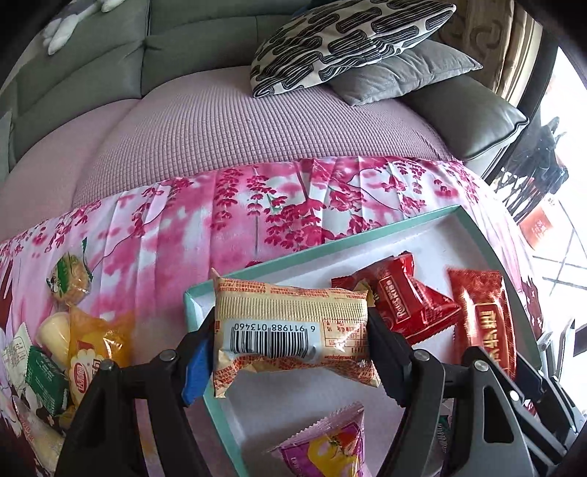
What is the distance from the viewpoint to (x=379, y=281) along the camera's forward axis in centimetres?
12.3

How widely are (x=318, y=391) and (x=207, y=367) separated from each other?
0.085 meters

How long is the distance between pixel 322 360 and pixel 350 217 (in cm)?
15.6

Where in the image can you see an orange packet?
(95, 348)

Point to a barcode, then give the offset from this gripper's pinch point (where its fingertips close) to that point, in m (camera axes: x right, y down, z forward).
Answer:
[294, 330], offset (0.001, -0.005, -0.048)

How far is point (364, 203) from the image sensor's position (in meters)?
0.222

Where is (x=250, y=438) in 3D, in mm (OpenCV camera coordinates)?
(-27, 120, 108)

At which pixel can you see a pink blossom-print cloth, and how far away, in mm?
[256, 205], 209 mm

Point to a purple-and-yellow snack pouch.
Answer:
(326, 447)

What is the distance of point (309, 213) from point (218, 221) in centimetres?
8.3

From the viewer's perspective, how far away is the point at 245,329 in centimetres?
8.1

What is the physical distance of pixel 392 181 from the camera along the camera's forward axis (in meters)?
0.246

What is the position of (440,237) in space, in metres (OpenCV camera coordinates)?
(0.162, -0.016, 0.208)

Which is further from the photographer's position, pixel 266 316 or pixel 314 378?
pixel 314 378

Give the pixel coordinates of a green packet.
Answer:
[47, 381]

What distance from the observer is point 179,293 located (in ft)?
0.513

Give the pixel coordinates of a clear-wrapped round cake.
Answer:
(70, 275)

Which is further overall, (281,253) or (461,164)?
(461,164)

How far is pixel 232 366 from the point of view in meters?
0.080

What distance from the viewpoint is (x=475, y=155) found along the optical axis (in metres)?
0.326

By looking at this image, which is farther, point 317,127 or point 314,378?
point 317,127

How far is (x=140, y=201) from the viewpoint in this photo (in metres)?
0.204
